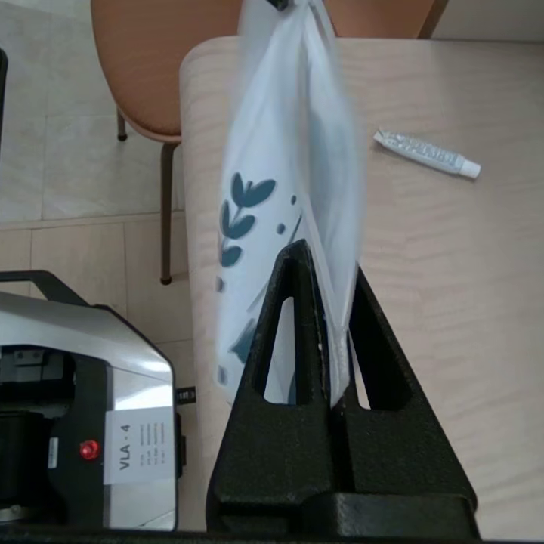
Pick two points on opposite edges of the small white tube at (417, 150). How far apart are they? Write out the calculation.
True size ≈ 7.4 cm
Edges: (374, 135), (479, 173)
Size in pixels = √((479 − 374)² + (173 − 135)²) = 112 px
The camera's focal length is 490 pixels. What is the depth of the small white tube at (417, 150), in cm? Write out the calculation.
Depth = focal length × true size ÷ size in pixels = 490 × 7.4 ÷ 112 = 32.4 cm
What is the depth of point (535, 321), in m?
0.30
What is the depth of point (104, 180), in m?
1.21
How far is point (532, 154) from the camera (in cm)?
34.7
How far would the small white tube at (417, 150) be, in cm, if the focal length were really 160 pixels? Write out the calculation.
Depth = focal length × true size ÷ size in pixels = 160 × 7.4 ÷ 112 = 10.6 cm
